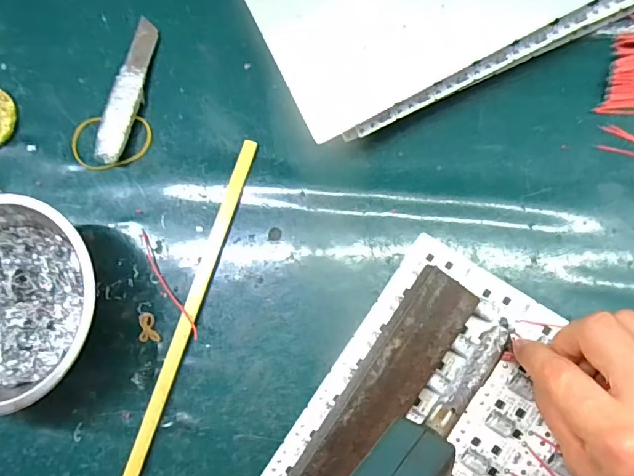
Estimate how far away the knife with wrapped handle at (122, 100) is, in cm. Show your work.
Edge pixels: (153, 23), (101, 164)
Real size ≈ 10.3 cm
Size in pixels = √((153 − 101)² + (164 − 23)²) = 150 px
Focal length ≈ 480 px
Depth = focal length × real size ÷ size in pixels = 480 × 10.3 ÷ 150 = 33.0 cm
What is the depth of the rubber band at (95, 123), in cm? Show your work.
Edge pixels: (70, 144), (152, 141)
Real size ≈ 5.7 cm
Size in pixels = √((152 − 70)² + (144 − 141)²) = 82 px
Depth = focal length × real size ÷ size in pixels = 480 × 5.7 ÷ 82 = 33.4 cm
